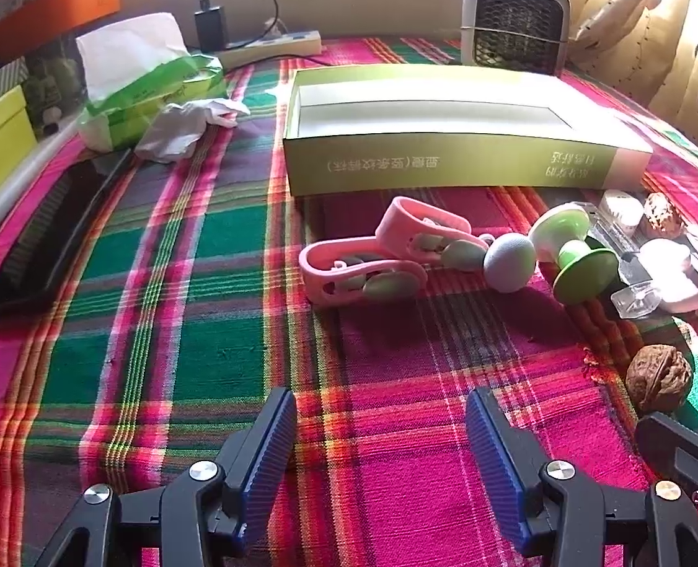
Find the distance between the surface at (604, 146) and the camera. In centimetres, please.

19 cm

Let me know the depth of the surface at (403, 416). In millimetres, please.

122 mm

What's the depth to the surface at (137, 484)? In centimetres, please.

11 cm

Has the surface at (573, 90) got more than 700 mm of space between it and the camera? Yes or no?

No

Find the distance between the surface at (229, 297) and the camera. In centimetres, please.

16 cm

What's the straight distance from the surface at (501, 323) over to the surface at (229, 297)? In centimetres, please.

12 cm

